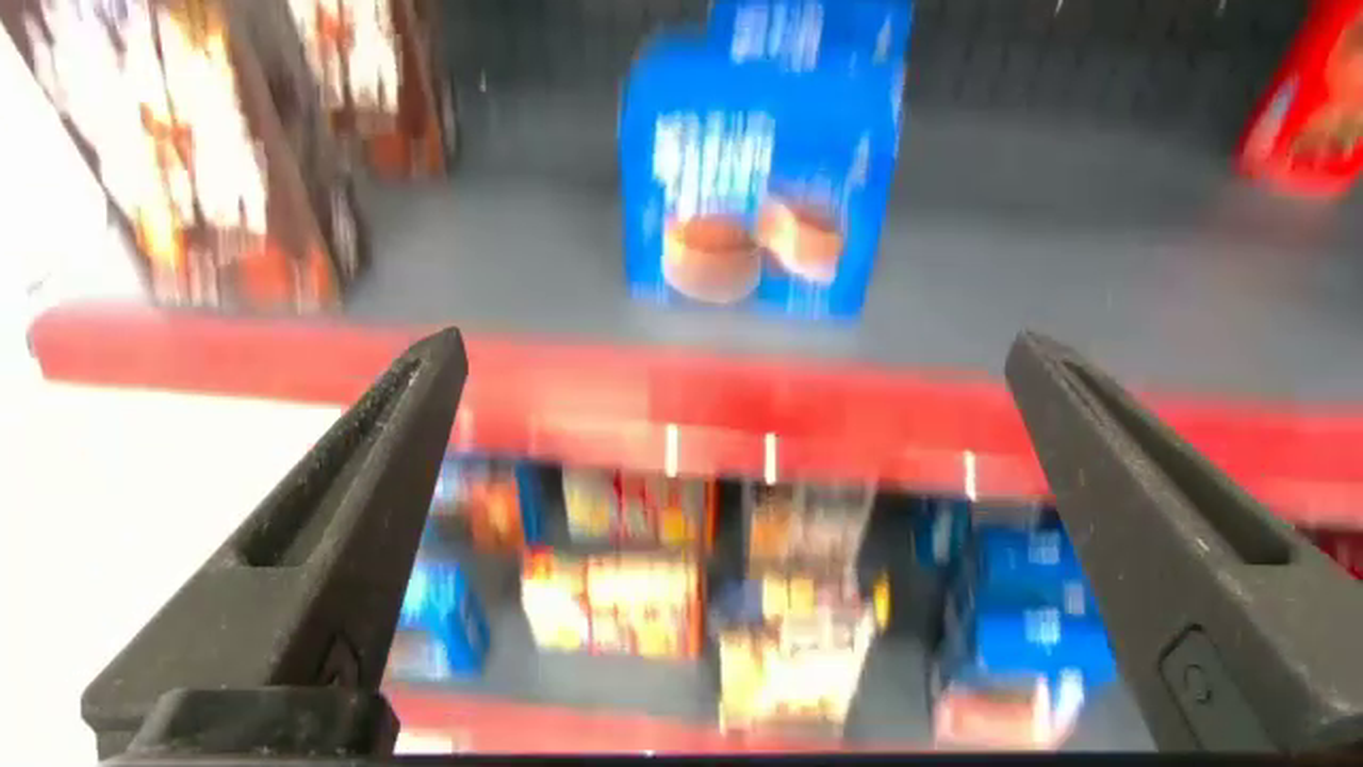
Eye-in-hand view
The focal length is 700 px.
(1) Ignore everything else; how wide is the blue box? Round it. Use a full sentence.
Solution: To grasp the blue box, the gripper must open about 11cm.
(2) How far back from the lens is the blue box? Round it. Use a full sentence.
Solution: The image puts the blue box at a depth of 27cm.
